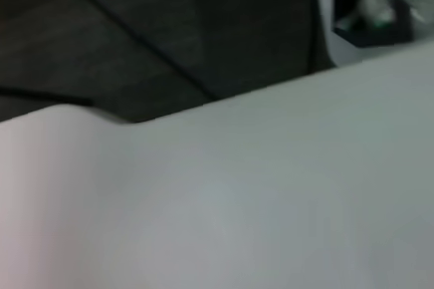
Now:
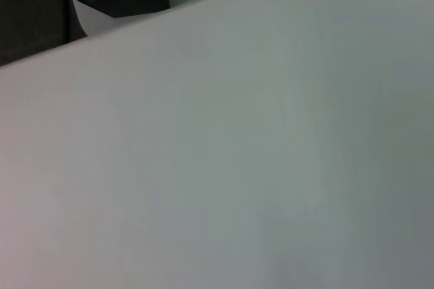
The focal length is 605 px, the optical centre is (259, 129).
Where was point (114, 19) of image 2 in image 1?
[361, 49]
